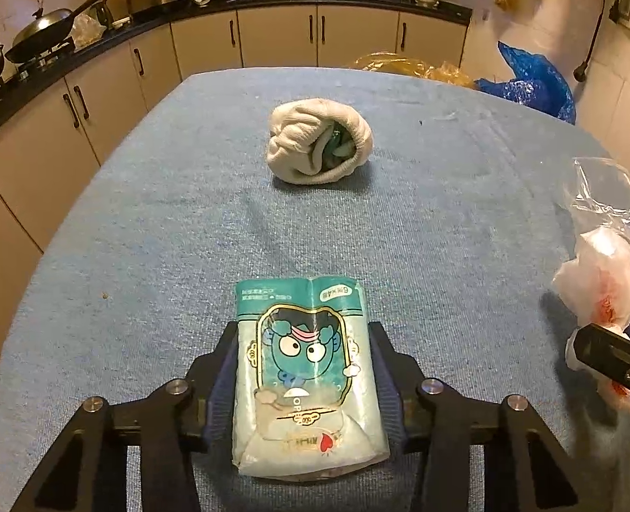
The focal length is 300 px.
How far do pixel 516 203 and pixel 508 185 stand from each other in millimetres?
22

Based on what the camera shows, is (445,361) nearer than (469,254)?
Yes

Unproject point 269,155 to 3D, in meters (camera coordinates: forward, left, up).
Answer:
(0.172, 0.028, 0.061)

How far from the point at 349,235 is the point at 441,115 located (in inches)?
8.29

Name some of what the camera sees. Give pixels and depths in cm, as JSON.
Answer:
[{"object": "tissue pack", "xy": [307, 380], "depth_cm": 9.1}]

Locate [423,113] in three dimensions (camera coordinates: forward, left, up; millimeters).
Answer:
(268, -114, 147)

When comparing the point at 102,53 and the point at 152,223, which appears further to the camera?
the point at 102,53

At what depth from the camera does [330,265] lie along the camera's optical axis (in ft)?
0.492

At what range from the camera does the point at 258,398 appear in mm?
87

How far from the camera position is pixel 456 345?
0.124m

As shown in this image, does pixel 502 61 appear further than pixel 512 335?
Yes

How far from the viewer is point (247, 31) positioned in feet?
3.487

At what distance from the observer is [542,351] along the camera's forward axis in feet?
0.388

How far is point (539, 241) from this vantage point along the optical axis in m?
0.165

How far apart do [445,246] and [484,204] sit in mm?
61

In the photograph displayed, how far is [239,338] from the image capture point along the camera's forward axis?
0.100 meters

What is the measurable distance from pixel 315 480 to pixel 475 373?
0.273 ft

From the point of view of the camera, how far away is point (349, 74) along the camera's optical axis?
1.078ft
